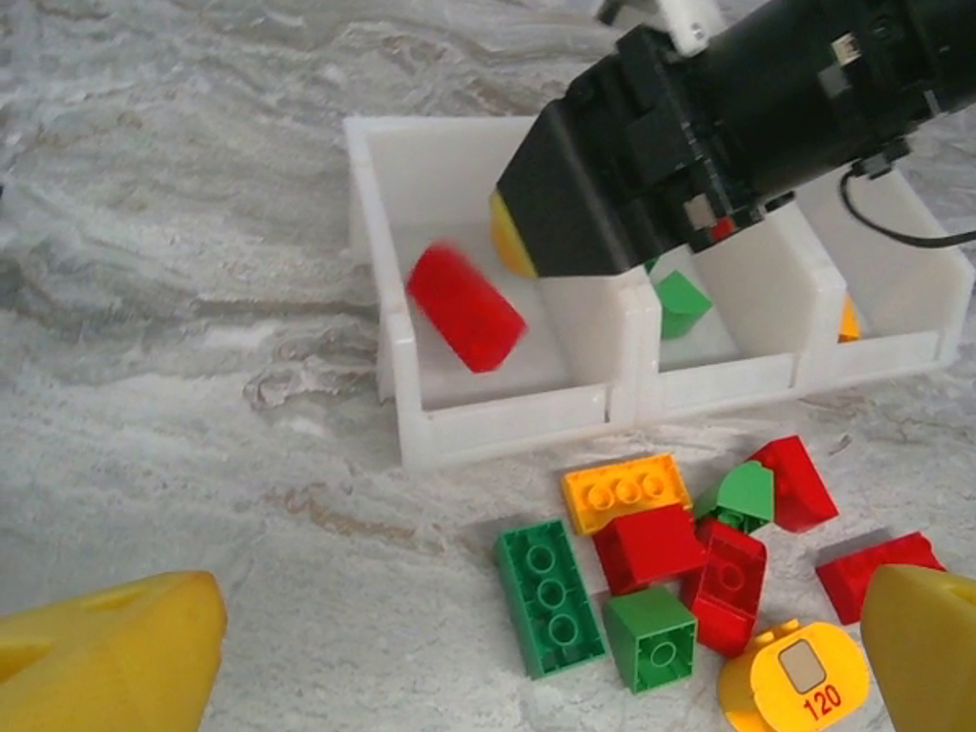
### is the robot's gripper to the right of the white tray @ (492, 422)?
yes

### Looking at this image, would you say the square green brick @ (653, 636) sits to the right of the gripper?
yes

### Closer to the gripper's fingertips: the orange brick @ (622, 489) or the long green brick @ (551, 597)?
the long green brick

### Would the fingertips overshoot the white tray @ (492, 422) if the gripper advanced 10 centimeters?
no

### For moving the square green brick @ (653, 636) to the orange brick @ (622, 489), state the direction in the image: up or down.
up

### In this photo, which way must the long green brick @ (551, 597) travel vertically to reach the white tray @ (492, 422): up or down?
up

